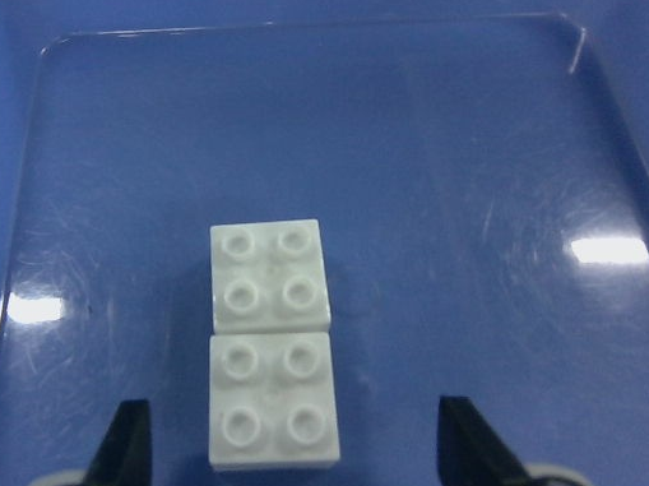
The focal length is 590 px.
**Distance the end effector must still advance to come level with the tray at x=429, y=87? Reply in plain English.**
About 7.9 centimetres along the axis.

**What horizontal-and-vertical displacement aligns the gripper with the tray? Reply in plain English.**
You'd go 5.7 centimetres right and 9.6 centimetres up.

